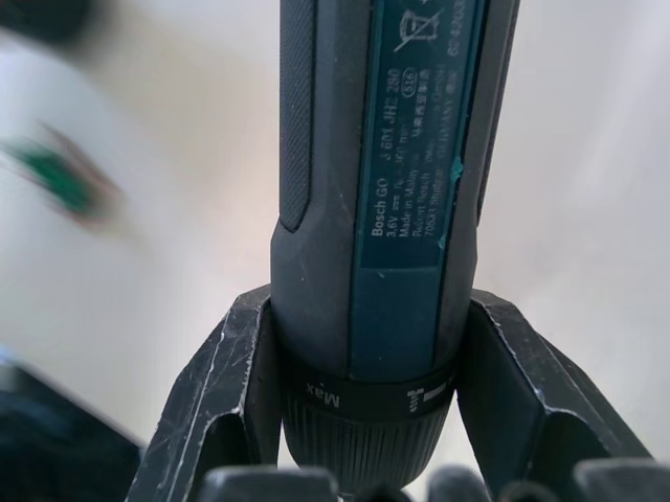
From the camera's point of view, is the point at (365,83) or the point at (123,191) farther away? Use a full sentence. Checking the point at (123,191) against the point at (365,83), the farther from the camera turns out to be the point at (123,191).
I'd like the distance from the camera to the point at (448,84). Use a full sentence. Seen from the camera, the point at (448,84) lies at a depth of 5.6 centimetres.
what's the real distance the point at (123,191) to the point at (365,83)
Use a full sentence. The point at (365,83) lies at a distance from the point at (123,191) of about 20.0 centimetres.
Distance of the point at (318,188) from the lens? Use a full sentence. From the viewpoint of this photo, the point at (318,188) is 6.1 centimetres away.
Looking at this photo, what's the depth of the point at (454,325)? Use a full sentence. From the lens, the point at (454,325) is about 7.2 centimetres away.
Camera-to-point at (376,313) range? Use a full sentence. Looking through the camera, the point at (376,313) is about 6.5 centimetres away.
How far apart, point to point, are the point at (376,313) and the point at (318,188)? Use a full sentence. The point at (318,188) lies at a distance from the point at (376,313) of about 2.1 centimetres.
